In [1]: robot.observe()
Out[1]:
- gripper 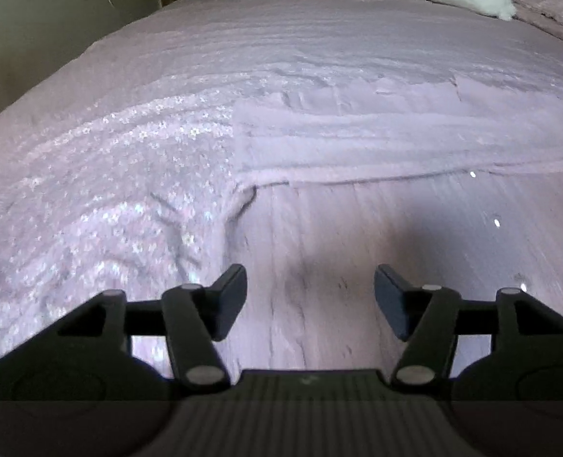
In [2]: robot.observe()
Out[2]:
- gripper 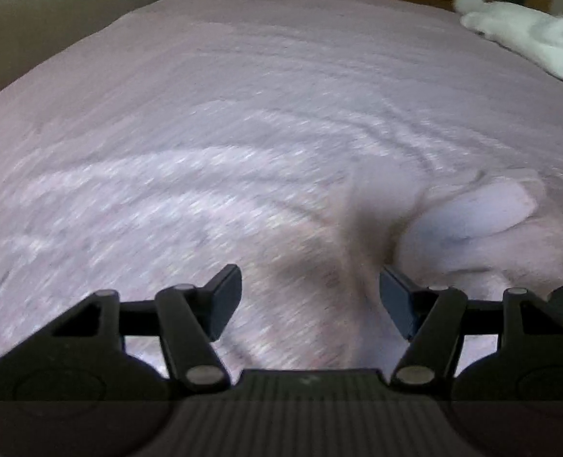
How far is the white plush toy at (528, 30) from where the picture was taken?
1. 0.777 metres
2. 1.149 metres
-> 1.
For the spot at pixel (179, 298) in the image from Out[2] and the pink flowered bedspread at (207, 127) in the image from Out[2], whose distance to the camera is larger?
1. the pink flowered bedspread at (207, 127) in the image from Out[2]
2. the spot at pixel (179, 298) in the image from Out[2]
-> 1.
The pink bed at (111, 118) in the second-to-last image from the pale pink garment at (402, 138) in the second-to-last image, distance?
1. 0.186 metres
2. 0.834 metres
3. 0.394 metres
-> 3.
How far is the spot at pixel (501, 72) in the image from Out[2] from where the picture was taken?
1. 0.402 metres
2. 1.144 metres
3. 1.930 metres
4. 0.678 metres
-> 4.
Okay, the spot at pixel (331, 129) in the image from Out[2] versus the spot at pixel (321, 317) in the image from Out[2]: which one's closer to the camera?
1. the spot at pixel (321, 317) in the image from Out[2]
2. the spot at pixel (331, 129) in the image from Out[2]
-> 1.
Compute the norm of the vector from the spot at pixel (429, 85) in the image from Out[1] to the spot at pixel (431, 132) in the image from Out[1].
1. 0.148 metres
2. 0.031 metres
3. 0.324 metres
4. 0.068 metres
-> 1.
